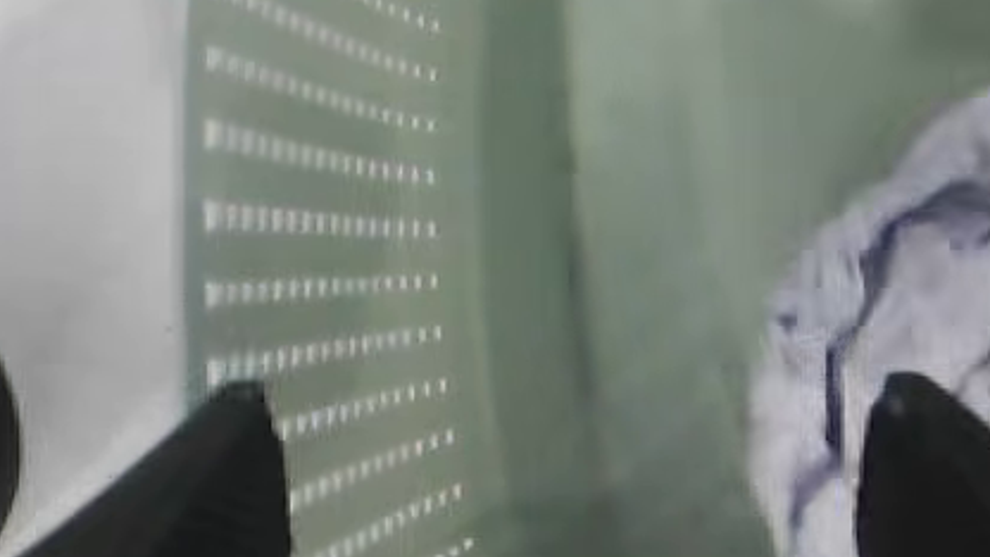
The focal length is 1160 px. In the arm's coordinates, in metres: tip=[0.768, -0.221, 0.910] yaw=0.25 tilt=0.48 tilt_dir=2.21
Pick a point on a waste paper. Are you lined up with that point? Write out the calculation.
Waste paper: at (974, 286)
Going straight down, the gripper lands at: (661, 303)
Offset right in the image ≈ 0.056 m
Offset up in the image ≈ 0.006 m
Image right, in the arm's axes = (cos(yaw), sin(yaw)) = (cos(0.25), sin(0.25)) = (0.969, 0.247)
Image up, in the arm's axes = (-sin(yaw), cos(yaw)) = (-0.247, 0.969)
Move = offset right × image right + offset up × image up = 0.056 × (0.969, 0.247) + 0.006 × (-0.247, 0.969) = (0.053, 0.020) m
Target = tip + move = (0.768, -0.221) + (0.053, 0.020) = (0.821, -0.201) m
Distance to move = √(0.053² + 0.020²) = 0.057 m
Lined up (within 0.02 m)? 0.057 ≥ 0.02, so no
